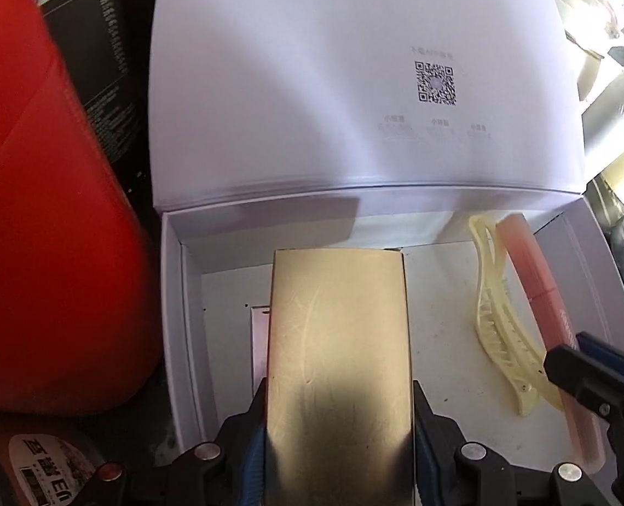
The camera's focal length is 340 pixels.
distance the surface at [530, 250] and the surface at [158, 487]
A) 0.32 m
B) 0.17 m
C) 0.09 m

B

Give the depth of the surface at [117, 63] relative to the camera.
A) 0.08 m
B) 0.12 m

B

Find the depth of the surface at [343, 143].
A) 0.06 m
B) 0.03 m
C) 0.12 m
D) 0.01 m

C

Could you estimate how far the surface at [530, 250] is from the camera?
A) 0.22 m
B) 0.13 m

B

